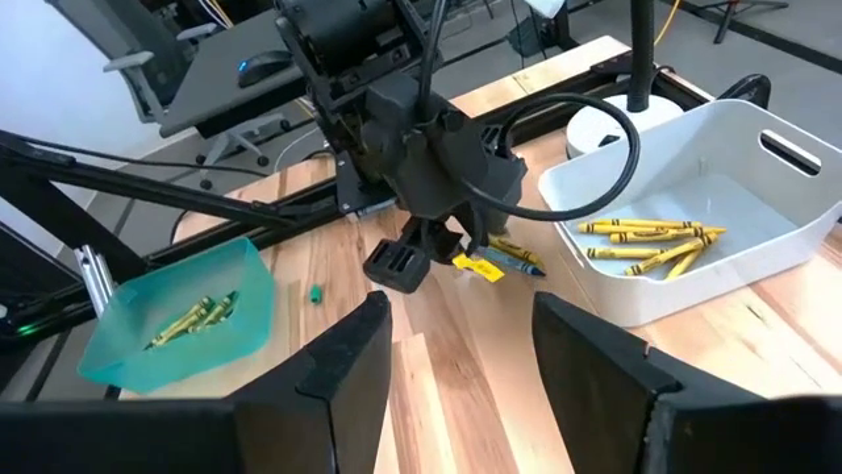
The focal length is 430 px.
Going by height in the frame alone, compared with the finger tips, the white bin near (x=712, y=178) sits higher.
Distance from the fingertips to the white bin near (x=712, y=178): 40.4 centimetres.
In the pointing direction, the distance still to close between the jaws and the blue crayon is 28.2 centimetres.
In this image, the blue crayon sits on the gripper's right.
